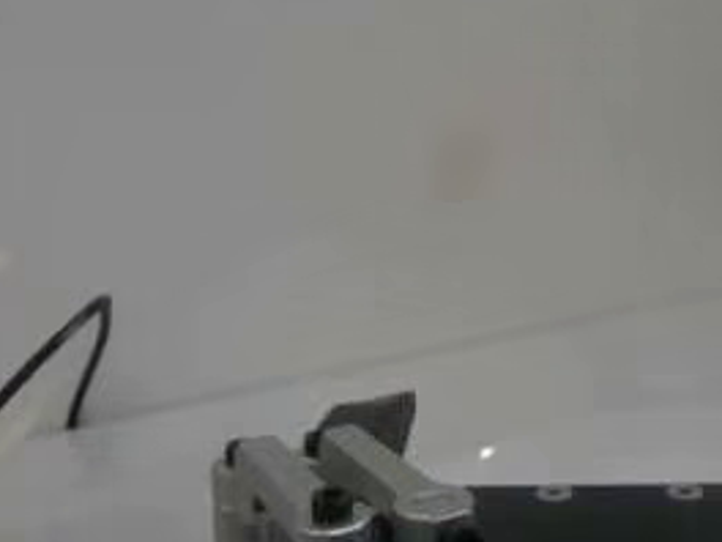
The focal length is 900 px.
Camera distance of point (159, 346)?
[A] 3027 mm
[B] 722 mm
[C] 6198 mm
[D] 1479 mm
Answer: [B]
Tell me the distance from the camera to point (72, 179).
[A] 694 mm
[B] 221 mm
[C] 392 mm
Answer: [A]
camera to point (143, 20) distance pls
[A] 663 mm
[B] 339 mm
[C] 1300 mm
Answer: [A]
Report the depth value at point (231, 165).
[A] 1335 mm
[B] 686 mm
[C] 353 mm
Answer: [B]
Are the camera and point (674, 146) more than 1000 mm apart?
[A] No
[B] Yes
Answer: [A]
What's the spatial distance between point (657, 15) and point (75, 179)?
[A] 867 mm
[B] 224 mm
[C] 440 mm
Answer: [C]
Tell me how far it is between point (674, 146) and point (143, 20).
[A] 398 mm
[B] 85 mm
[C] 184 mm
Answer: [A]
